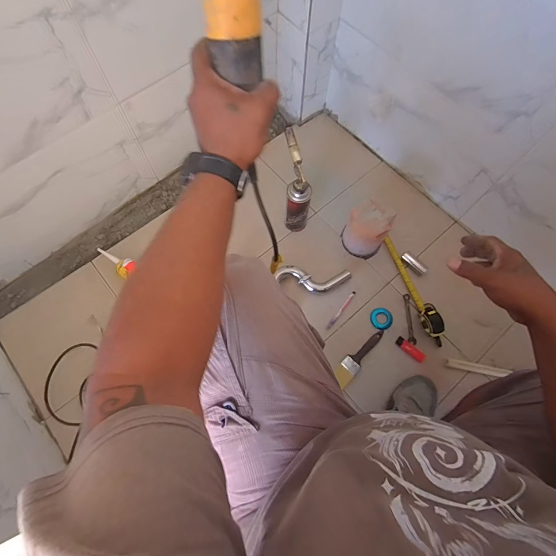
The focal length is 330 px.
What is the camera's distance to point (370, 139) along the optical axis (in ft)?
3.561

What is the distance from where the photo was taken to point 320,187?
1.035 m

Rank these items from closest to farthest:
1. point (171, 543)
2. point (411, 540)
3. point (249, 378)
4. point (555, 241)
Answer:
point (171, 543) → point (411, 540) → point (249, 378) → point (555, 241)

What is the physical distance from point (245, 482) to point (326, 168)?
2.974ft

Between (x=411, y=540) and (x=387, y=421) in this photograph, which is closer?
(x=411, y=540)

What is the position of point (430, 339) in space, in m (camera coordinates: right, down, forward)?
(0.405, 0.162, 0.880)

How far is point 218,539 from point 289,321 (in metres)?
0.287

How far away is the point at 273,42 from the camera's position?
0.972 meters

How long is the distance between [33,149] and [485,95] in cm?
101.0

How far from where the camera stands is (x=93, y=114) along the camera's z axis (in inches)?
29.35

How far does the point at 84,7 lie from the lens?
1.975 ft

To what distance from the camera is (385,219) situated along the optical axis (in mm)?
835

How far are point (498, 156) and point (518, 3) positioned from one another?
291mm

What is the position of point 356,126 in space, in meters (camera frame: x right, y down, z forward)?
(0.261, -0.502, 1.096)

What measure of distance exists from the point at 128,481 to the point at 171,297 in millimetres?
140

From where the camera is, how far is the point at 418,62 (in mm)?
820

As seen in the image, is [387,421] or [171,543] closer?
[171,543]

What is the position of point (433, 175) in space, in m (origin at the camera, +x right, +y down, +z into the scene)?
(0.465, -0.306, 0.990)

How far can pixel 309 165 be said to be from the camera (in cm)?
105.0

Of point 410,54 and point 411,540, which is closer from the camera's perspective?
point 411,540

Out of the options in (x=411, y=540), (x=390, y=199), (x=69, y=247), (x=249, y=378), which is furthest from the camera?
(x=390, y=199)

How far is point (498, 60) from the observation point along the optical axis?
69.1 centimetres

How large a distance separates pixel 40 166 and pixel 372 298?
34.86 inches
